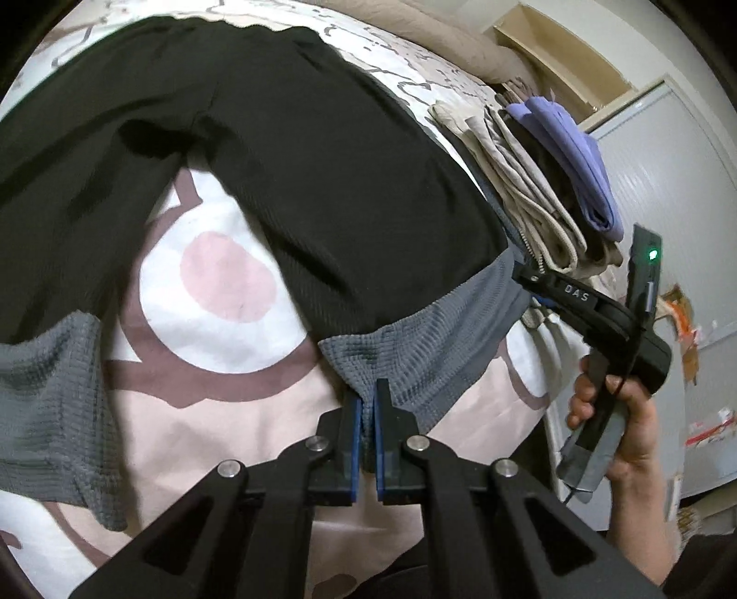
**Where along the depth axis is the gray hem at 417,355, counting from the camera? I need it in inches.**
5.6 inches

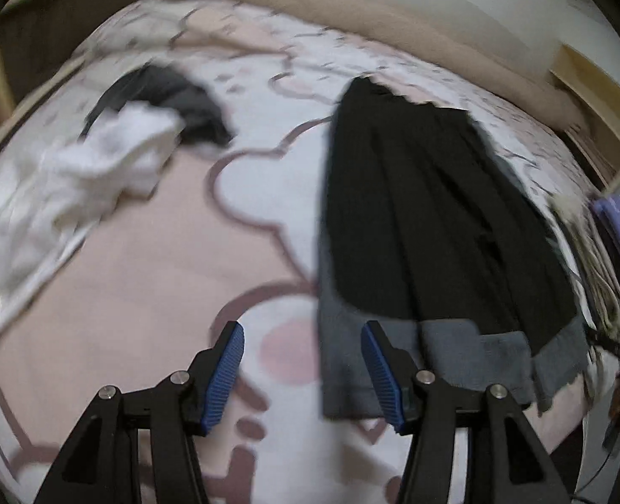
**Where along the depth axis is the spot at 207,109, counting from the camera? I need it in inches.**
8.8 inches

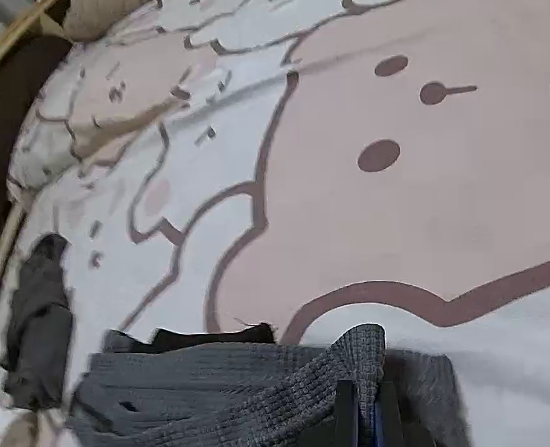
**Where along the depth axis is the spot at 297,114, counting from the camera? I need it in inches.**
10.8 inches

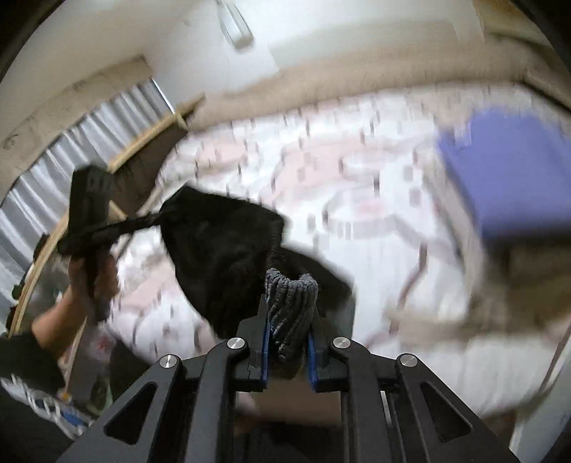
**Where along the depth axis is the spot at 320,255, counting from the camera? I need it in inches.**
14.3 inches

